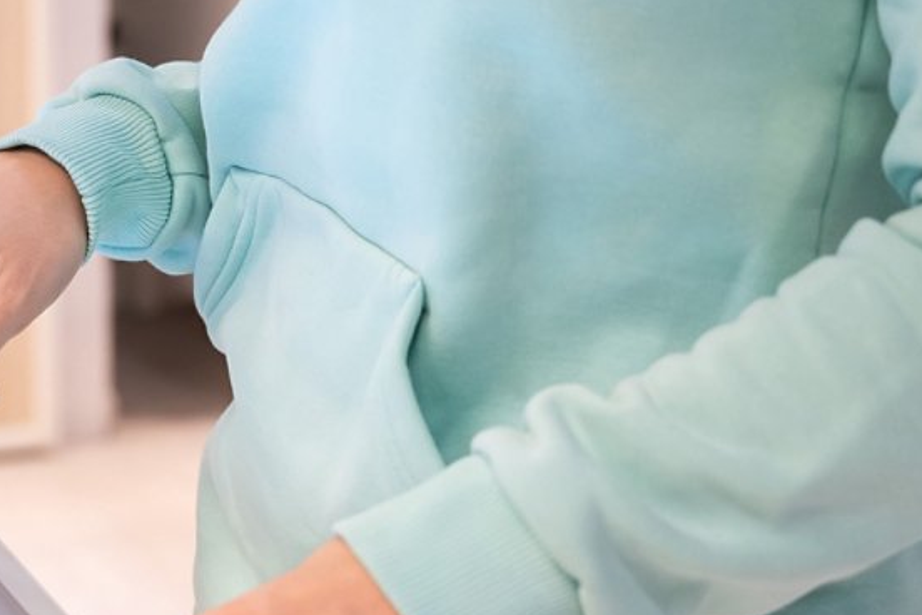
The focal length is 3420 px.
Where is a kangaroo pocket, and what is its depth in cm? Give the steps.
Pixel: (306, 368)
Endpoints: (286, 184), (319, 542)
Span in the image = √((319 - 286)² + (542 - 184)²) = 360 px
True span ≈ 16.1 cm
Depth = focal length × true span / span in the image = 3420 × 16.1 / 360 = 153.0 cm
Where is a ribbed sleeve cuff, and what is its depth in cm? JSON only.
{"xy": [465, 575], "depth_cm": 131.0}
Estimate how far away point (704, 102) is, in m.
1.411
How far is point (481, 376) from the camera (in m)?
1.474
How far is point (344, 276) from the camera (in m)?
1.511
